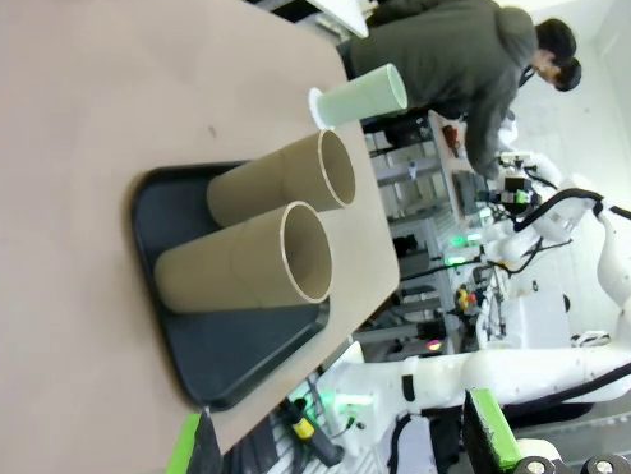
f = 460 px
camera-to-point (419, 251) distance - 2469 mm
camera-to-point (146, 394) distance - 372 mm
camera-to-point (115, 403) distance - 343 mm
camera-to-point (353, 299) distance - 747 mm
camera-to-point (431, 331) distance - 2544 mm
